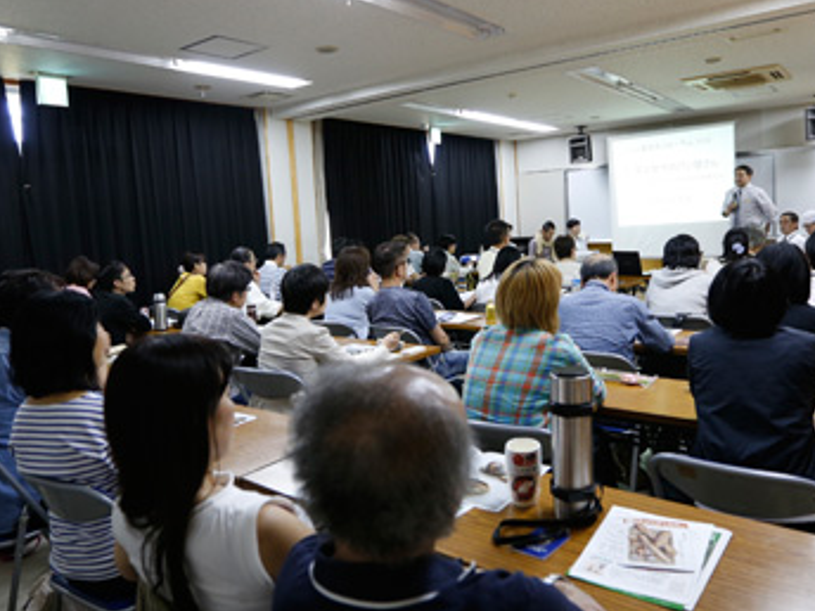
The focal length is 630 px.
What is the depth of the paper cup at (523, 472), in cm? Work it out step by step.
Edges: (522, 437), (524, 507)
Real size ≈ 16.6 cm
Size in the image = √((524 - 522)² + (507 - 437)²) = 70 px
Distance from the camera = focal length × real size / size in the image = 630 × 16.6 / 70 = 149.4 cm
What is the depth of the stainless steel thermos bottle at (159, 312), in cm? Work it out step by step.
Edges: (157, 292), (161, 331)
Real size ≈ 30.3 cm
Size in the image = √((161 - 157)² + (331 - 292)²) = 39 px
Distance from the camera = focal length × real size / size in the image = 630 × 30.3 / 39 = 489.5 cm
